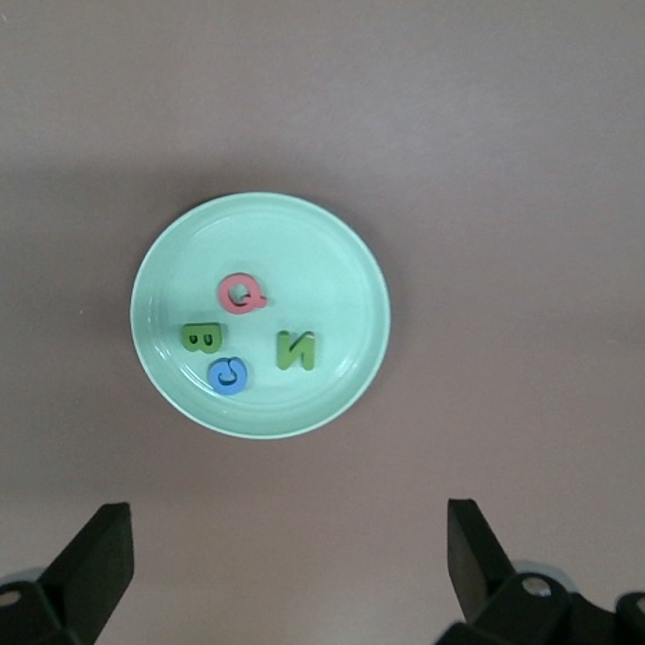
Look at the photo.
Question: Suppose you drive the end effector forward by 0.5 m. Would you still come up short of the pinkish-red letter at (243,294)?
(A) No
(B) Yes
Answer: (A) No

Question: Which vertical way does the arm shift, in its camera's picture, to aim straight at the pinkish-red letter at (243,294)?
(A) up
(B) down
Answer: (A) up

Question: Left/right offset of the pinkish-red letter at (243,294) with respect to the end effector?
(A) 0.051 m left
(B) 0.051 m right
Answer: (A) 0.051 m left

